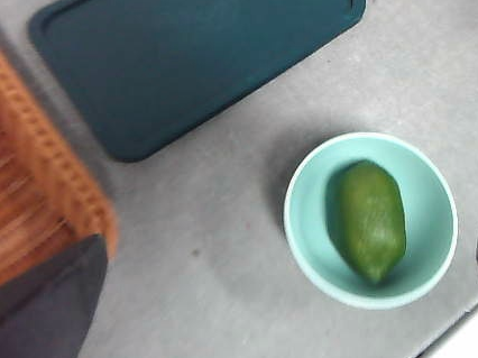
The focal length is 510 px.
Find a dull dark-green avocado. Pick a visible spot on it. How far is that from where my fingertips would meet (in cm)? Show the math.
Where the fingertips would meet: at (298, 245), depth ≈ 12.3 cm
Dull dark-green avocado: at (367, 219), depth ≈ 36.1 cm
Forward = object depth − fingertip depth = 36.1 − 12.3 = 23.8 cm
Right of the fingertips ≈ 5.1 cm
Down from the fingertips ≈ 3.9 cm
Straight-line distance = √(forward² + right² + down²) = √(23.8² + 5.1² + 3.9²) = 24.7 cm
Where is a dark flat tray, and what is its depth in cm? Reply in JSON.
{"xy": [198, 21], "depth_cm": 45.2}
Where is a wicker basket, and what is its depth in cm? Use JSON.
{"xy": [29, 157], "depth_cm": 36.1}
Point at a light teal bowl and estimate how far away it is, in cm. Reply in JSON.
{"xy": [308, 240], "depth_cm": 37.7}
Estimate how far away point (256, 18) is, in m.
0.458
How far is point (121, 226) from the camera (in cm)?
38.4
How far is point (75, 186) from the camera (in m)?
0.327
